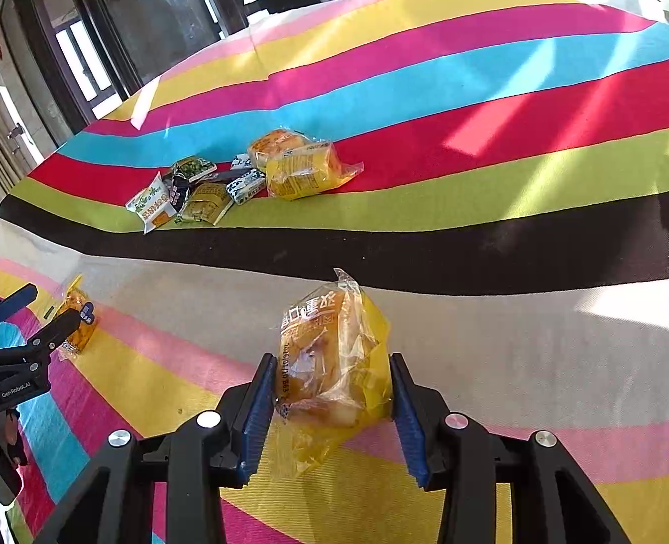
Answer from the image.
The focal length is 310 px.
quick q: point (461, 459) farther from cam than the striped tablecloth at (527, 353)? Write 1 for yes and 0 for no. Answer: 0
quick q: point (278, 454) farther from cam than point (425, 330)? Write 1 for yes and 0 for no. Answer: 0
quick q: the wrapped cake at (332, 353) farther from cam than point (120, 417)? Write 1 for yes and 0 for no. Answer: 0
quick q: point (231, 419) farther from cam than point (544, 100)? Write 1 for yes and 0 for no. Answer: 0
What is the depth value of point (499, 288)? Answer: Approximately 5.2 inches.
Find the distance between the wrapped cake at (332, 353) and the striped tablecloth at (527, 353). Answer: Approximately 3.3 inches.
What's the distance between point (231, 419) and point (499, 288)? Answer: Approximately 5.0 inches.
Could you tell me how far apart point (461, 459) and point (544, 100) really are? Answer: Approximately 8.7 inches.
